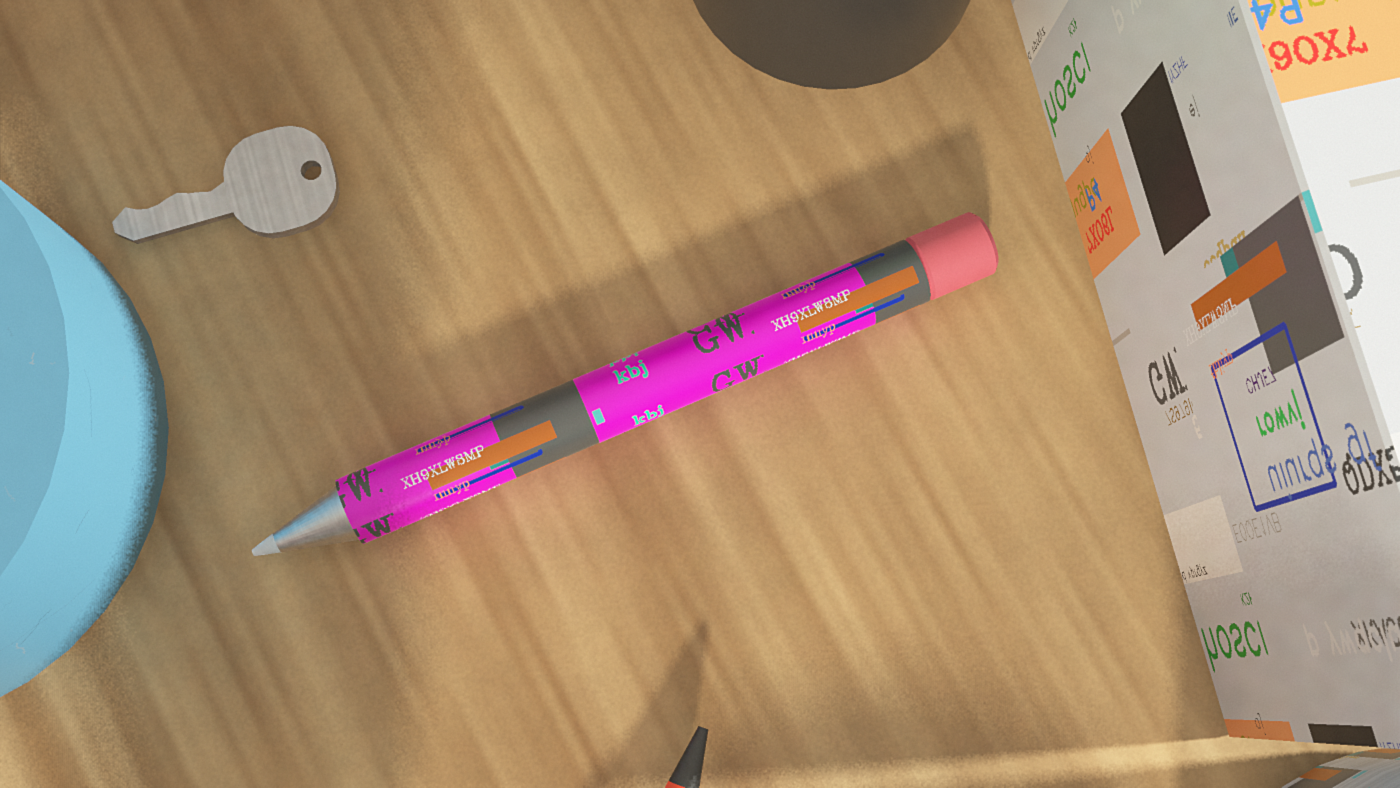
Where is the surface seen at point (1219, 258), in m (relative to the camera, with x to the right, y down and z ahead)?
(0.080, -0.021, 0.231)

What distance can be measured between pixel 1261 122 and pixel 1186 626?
10.6cm

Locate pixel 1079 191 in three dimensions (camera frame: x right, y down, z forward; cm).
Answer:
(7.2, -3.9, 28.5)

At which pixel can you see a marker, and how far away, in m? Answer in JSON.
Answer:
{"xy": [642, 386], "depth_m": 0.270}

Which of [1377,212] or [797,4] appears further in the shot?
[797,4]

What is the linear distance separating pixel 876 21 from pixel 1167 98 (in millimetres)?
55

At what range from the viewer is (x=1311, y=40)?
0.674 ft

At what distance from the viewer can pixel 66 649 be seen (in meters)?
0.27

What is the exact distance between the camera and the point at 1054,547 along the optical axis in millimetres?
279

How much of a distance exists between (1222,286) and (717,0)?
10.9cm

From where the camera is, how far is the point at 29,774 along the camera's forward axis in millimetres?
266

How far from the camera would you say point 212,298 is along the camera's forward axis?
28.4 centimetres

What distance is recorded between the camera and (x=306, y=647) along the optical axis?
271 millimetres

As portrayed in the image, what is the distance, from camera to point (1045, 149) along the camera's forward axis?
0.29 m

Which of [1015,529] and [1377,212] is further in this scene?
[1015,529]

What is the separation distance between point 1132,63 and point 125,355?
179 millimetres

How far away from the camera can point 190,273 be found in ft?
0.93

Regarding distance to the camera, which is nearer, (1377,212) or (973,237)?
(1377,212)
